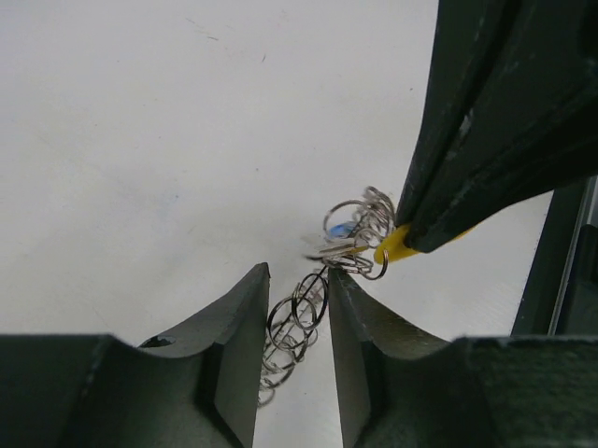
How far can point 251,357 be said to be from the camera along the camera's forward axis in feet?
0.31

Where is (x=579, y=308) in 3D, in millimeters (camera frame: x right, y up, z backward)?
(246, -64, -308)

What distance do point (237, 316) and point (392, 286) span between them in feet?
0.78

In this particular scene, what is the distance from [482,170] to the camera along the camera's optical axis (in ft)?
0.25

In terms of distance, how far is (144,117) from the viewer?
1.221ft

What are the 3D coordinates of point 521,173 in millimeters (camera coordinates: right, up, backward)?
(52, 14, -82)

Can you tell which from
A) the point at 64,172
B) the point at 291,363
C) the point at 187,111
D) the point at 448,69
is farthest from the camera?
the point at 187,111

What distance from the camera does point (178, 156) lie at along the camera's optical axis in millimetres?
352

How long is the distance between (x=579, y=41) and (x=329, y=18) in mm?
494

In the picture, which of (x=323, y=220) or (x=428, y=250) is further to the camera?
(x=323, y=220)

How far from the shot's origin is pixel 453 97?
0.247ft

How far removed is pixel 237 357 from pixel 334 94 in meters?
0.38

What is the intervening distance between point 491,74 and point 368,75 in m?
0.40

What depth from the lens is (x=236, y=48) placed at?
432 millimetres

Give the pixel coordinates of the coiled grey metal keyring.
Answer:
[298, 322]

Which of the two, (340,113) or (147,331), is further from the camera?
(340,113)

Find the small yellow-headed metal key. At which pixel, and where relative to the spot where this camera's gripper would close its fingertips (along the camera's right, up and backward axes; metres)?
[394,246], offset (0.034, 0.013, 0.033)

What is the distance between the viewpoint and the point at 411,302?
301 mm

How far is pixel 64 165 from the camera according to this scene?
13.36 inches
